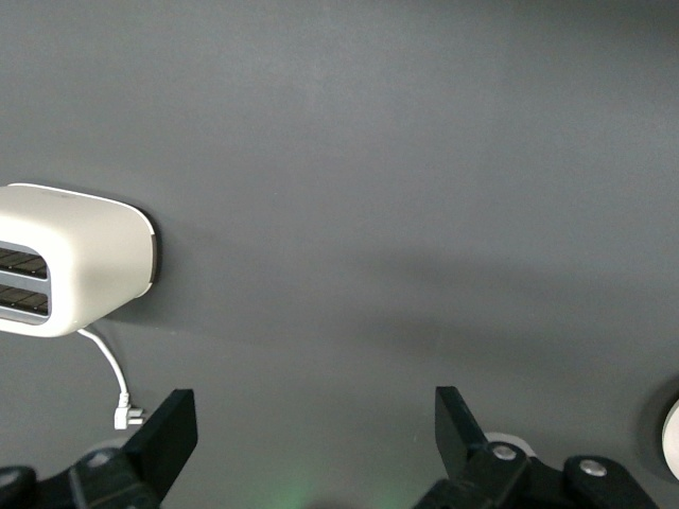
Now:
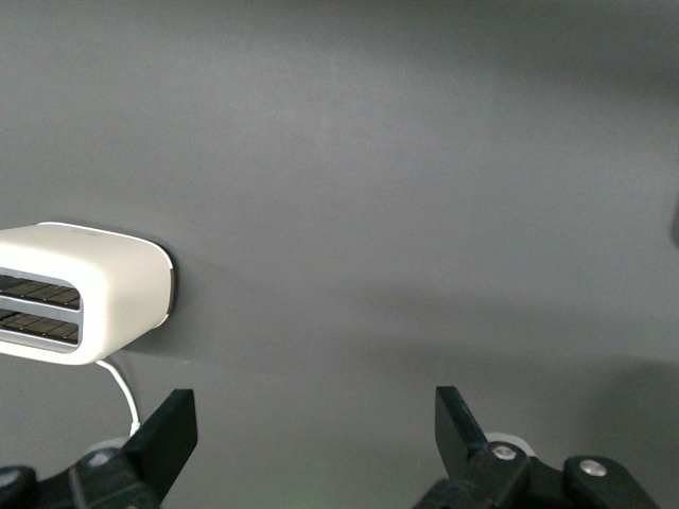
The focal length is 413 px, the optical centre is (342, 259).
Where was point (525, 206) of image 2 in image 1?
[538, 167]
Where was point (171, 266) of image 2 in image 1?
[152, 232]
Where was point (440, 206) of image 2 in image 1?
[444, 166]
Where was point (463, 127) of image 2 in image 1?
[471, 77]
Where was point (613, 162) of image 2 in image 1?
[641, 117]
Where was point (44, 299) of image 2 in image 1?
[9, 267]
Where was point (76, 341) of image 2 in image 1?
[47, 313]
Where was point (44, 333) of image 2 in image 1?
[13, 303]
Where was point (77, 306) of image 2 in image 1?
[45, 276]
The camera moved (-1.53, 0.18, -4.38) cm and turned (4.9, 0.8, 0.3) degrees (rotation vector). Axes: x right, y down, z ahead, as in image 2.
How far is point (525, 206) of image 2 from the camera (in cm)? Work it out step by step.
In image 1: (538, 167)
Lens distortion: small
With the camera's turn undone = (538, 167) rotated by (-4.9, -0.8, -0.3) degrees = (528, 203)
Parallax in x = 528 - 525 = 3 px, too small to triangulate
Depth by eye ≈ 54.4 cm
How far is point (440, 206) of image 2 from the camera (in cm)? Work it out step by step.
In image 1: (444, 166)
Lens distortion: small
With the camera's turn undone = (444, 166) rotated by (-4.9, -0.8, -0.3) degrees = (436, 202)
Parallax in x = 436 - 440 = -4 px, too small to triangulate
Depth by eye ≈ 55.4 cm
